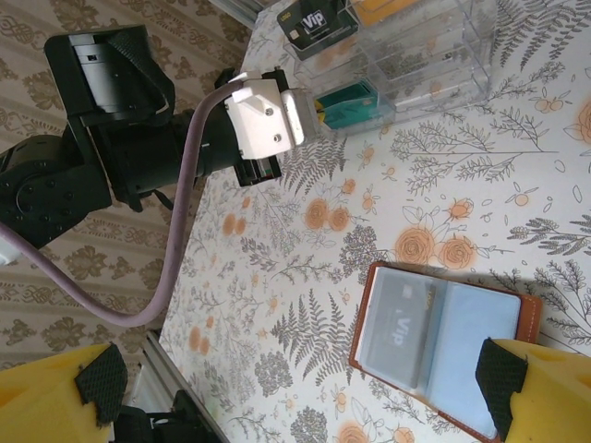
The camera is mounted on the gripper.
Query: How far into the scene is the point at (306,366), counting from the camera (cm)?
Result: 40.3 cm.
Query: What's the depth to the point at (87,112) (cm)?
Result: 25.4 cm.
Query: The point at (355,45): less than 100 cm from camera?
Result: Yes.
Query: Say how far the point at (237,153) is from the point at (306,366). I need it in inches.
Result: 9.7 in.
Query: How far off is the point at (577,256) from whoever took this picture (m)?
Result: 0.240 m.
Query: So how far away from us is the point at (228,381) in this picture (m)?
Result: 0.508 m.
